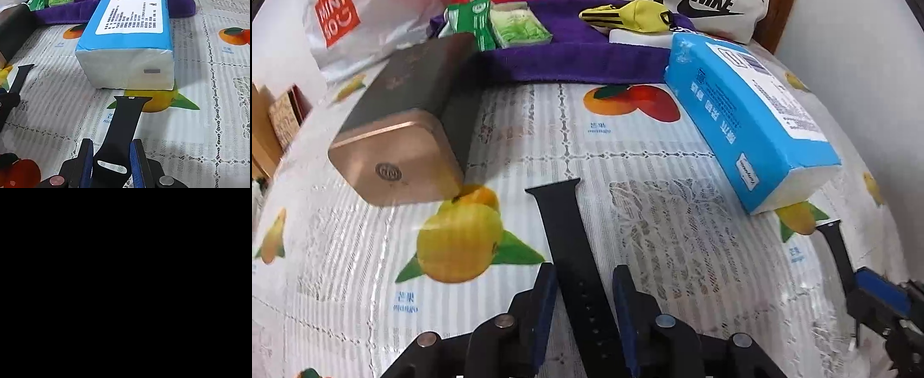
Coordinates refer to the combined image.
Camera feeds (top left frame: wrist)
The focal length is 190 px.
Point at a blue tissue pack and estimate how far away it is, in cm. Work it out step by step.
Location: (129, 34)
Edge pixels: (77, 42), (171, 35)
Span in the image = √((171 - 77)² + (42 - 35)²) = 94 px
Actual span ≈ 8.6 cm
Distance from the camera = focal length · actual span / span in the image = 190 · 8.6 / 94 = 17.4 cm
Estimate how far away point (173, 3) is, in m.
0.264
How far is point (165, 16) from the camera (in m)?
0.175
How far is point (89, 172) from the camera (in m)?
0.092
